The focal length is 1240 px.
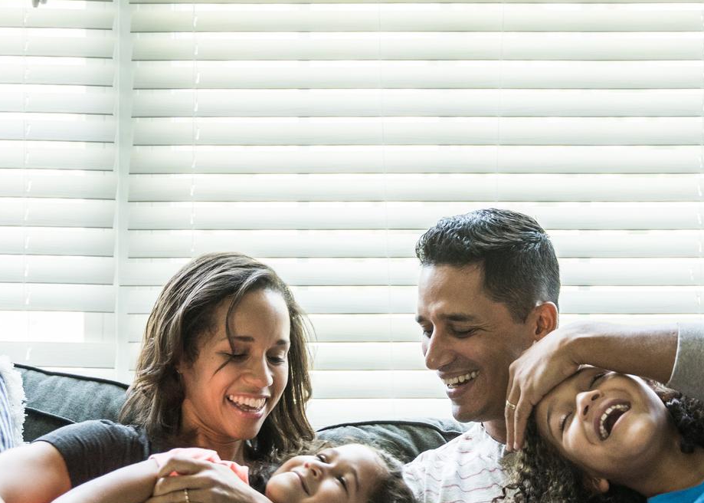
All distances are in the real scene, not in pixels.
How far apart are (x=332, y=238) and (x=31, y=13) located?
763mm

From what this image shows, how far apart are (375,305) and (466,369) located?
0.57m

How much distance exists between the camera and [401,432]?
210 centimetres

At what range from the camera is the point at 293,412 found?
2.08m

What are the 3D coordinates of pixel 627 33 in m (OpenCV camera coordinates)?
(0.57, -0.45, 2.57)

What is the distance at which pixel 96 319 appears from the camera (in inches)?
101

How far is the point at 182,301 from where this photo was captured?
2.01m

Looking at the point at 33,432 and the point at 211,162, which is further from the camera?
the point at 211,162

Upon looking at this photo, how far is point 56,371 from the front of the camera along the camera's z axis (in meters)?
2.20

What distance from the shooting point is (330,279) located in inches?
99.2

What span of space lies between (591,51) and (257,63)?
26.9 inches

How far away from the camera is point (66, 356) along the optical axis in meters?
2.53

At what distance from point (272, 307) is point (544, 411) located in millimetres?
497

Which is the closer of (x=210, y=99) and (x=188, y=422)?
(x=188, y=422)

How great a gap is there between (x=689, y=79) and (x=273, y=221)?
0.90 m

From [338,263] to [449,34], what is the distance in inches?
20.7

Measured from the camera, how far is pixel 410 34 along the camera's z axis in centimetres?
258

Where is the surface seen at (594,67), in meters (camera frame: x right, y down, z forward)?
(0.50, -0.38, 2.54)

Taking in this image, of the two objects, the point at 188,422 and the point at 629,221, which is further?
the point at 629,221

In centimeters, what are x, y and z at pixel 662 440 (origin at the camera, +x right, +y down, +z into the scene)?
(43, 26, 169)

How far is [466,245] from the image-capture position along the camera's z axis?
6.54ft
